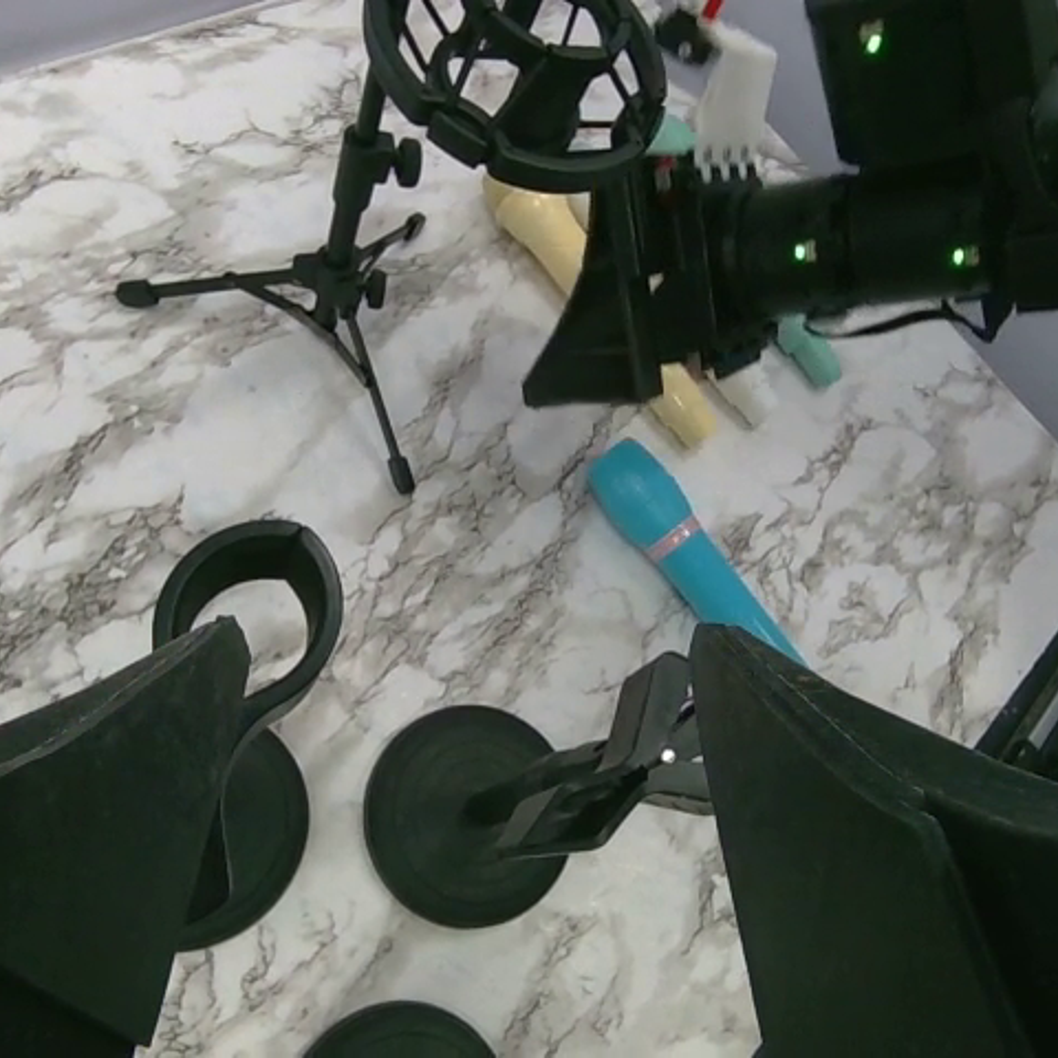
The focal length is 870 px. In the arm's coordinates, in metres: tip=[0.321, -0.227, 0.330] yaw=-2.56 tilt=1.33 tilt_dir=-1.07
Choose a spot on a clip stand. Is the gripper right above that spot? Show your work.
Clip stand: pixel (477, 814)
Going straight down, the gripper lands at: (303, 842)
Gap right in the image ~ 0.081 m
Gap up in the image ~ 0.015 m
Image right, in the arm's axes = (cos(yaw), sin(yaw)) = (cos(-2.56), sin(-2.56)) = (-0.836, -0.549)
Image up, in the arm's axes = (-sin(yaw), cos(yaw)) = (0.549, -0.836)
Move = gap right * image right + gap up * image up = 0.081 * (-0.836, -0.549) + 0.015 * (0.549, -0.836) = (-0.059, -0.057) m
Goal = tip + move = (0.321, -0.227) + (-0.059, -0.057) = (0.262, -0.284) m
Length of the move = sqrt((-0.059)**2 + (-0.057)**2) = 0.082 m
Lined up (within 0.02 m)? 0.082 >= 0.02, so no
